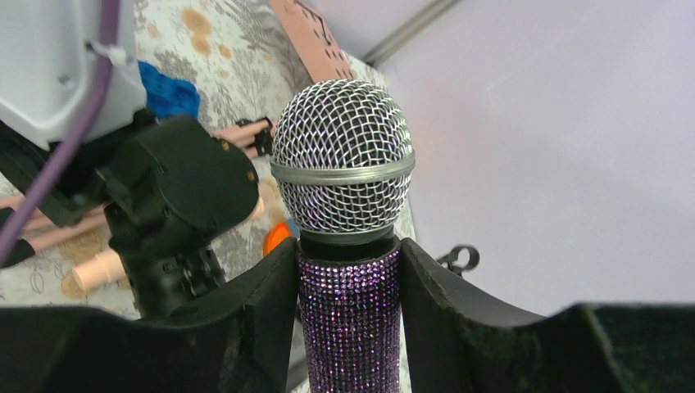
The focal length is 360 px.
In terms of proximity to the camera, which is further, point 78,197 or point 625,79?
point 625,79

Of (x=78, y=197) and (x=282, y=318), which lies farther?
(x=78, y=197)

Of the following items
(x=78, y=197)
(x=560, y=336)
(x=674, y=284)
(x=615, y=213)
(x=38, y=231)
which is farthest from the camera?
(x=615, y=213)

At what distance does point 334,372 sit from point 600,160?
0.588m

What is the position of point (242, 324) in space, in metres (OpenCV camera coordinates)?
(-0.022, 0.025, 0.070)

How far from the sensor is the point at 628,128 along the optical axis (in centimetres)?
52.5

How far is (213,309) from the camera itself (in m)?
0.074

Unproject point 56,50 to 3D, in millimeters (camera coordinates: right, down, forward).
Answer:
(-131, -67, 156)

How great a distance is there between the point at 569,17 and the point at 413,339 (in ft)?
2.300

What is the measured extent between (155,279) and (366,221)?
171mm

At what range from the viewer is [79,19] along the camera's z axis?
152mm

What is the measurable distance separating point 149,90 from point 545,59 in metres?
0.626

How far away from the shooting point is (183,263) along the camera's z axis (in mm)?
222

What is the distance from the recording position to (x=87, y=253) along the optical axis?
34.9 cm

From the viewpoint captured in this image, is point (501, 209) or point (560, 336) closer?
point (560, 336)

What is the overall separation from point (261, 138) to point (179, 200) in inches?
13.39

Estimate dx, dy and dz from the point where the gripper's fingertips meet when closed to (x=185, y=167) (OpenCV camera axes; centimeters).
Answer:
(-8.3, -3.5, 3.0)

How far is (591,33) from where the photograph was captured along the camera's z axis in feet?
1.879

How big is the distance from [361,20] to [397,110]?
777 mm

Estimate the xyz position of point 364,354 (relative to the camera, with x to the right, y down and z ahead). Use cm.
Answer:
(0.5, 5.4, 12.4)

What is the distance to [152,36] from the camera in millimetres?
474

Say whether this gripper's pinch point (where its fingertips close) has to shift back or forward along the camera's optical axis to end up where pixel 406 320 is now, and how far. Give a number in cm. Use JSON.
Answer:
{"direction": "back", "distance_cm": 2.8}

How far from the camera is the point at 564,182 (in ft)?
1.900

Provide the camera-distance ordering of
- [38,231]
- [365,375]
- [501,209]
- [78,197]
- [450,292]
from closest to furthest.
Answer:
1. [450,292]
2. [365,375]
3. [78,197]
4. [38,231]
5. [501,209]

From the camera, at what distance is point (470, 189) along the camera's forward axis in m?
0.698

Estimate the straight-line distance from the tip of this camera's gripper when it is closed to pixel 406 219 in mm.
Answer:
629

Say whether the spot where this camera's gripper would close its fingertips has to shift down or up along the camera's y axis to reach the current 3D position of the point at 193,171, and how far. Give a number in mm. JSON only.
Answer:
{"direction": "up", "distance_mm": 33}
